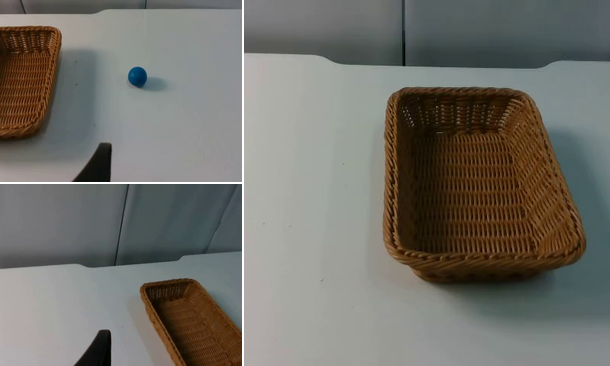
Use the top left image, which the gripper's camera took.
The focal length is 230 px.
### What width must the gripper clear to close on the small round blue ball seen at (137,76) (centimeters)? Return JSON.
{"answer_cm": 4.4}

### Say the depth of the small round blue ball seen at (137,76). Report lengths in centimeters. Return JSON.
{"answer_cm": 49.2}

